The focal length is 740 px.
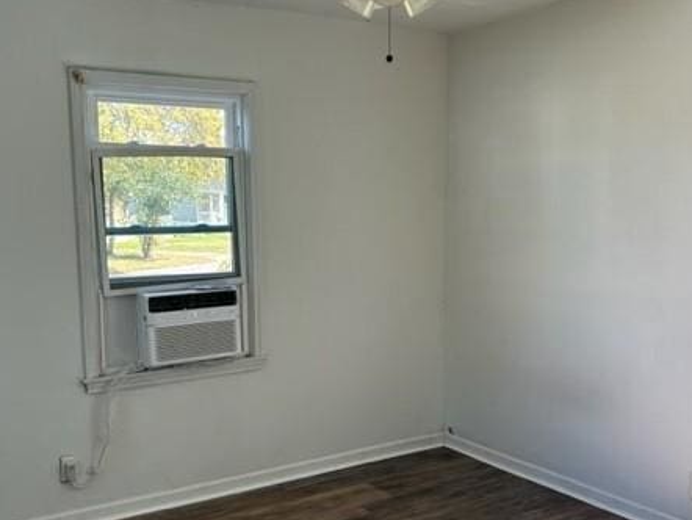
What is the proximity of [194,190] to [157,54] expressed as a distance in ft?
2.14

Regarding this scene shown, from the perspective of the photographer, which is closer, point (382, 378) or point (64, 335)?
point (64, 335)

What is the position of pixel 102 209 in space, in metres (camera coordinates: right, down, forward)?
(-1.12, -0.23, 3.36)

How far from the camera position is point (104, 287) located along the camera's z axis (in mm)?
3367

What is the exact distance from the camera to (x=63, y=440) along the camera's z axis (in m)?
3.31

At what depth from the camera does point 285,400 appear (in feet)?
12.9

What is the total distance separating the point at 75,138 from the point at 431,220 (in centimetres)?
208

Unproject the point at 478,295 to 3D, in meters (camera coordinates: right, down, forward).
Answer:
(0.76, 0.21, 4.29)

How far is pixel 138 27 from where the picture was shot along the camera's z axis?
3407mm

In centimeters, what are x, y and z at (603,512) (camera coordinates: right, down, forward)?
(122, 120, 351)

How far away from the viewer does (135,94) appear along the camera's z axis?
3453 mm

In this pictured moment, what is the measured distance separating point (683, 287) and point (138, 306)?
243 centimetres

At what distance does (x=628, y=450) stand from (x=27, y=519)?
279 cm

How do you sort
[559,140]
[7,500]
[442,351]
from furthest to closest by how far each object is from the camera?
[442,351] > [559,140] > [7,500]

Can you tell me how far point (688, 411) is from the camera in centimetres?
323

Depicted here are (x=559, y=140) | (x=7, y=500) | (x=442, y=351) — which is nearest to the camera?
(x=7, y=500)

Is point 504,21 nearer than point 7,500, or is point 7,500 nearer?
point 7,500

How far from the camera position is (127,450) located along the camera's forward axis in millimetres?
3469

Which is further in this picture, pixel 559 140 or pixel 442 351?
pixel 442 351

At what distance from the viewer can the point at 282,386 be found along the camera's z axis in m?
3.92

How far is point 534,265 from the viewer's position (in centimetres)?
393

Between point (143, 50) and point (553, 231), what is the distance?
219 cm

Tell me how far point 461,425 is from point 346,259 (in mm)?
1267
